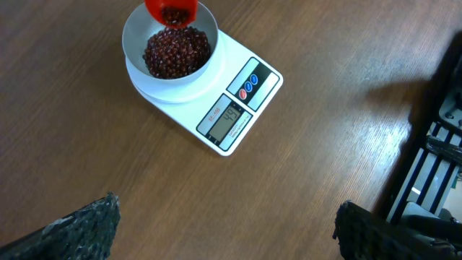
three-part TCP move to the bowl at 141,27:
left: 12 centimetres; up: 6 centimetres; forward: 28 centimetres
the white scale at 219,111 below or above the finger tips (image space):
above
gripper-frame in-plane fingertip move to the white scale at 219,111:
left: 2 centimetres; down: 5 centimetres
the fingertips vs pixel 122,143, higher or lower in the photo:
lower
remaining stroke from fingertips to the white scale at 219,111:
25 centimetres
